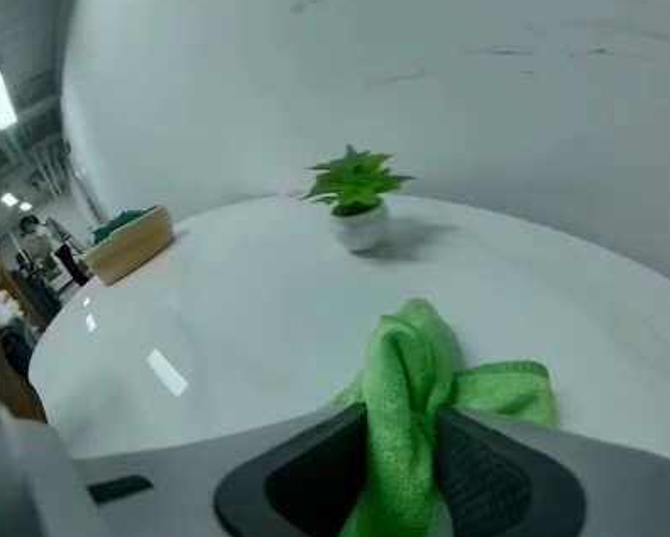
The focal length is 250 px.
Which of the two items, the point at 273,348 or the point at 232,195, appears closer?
the point at 273,348

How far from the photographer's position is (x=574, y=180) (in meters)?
0.22

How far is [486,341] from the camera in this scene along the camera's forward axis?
0.443ft

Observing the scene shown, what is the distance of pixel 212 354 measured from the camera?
21.3cm

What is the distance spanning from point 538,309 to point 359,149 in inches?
13.90

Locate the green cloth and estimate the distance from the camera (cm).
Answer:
(415, 356), 10.8 cm

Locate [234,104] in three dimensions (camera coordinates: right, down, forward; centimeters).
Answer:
(-22.6, -34.3, 49.9)

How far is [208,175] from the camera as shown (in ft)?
2.33

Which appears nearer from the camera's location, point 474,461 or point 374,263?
point 474,461

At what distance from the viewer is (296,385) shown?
0.525 feet

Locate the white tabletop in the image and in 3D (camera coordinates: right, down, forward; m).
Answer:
[244,302], at (-0.093, 0.033, 0.262)

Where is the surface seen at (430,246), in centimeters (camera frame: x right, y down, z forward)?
(9.3, -2.3, 23.7)

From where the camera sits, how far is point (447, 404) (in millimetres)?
99

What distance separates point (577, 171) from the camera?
21.0 cm

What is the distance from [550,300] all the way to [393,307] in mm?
119

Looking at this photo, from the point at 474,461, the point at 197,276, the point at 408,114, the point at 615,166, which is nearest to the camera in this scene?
the point at 474,461

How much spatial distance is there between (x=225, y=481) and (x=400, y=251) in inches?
8.93

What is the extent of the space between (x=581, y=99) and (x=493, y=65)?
0.358 feet

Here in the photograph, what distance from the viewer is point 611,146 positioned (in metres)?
0.17
